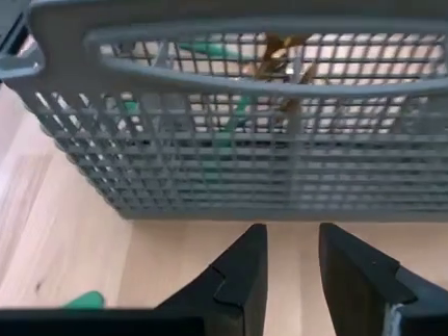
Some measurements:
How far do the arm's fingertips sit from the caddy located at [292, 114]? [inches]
3.8 inches
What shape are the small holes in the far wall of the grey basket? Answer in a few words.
roughly square
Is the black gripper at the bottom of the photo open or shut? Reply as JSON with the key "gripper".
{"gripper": "open"}
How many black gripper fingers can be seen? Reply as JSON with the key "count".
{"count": 2}
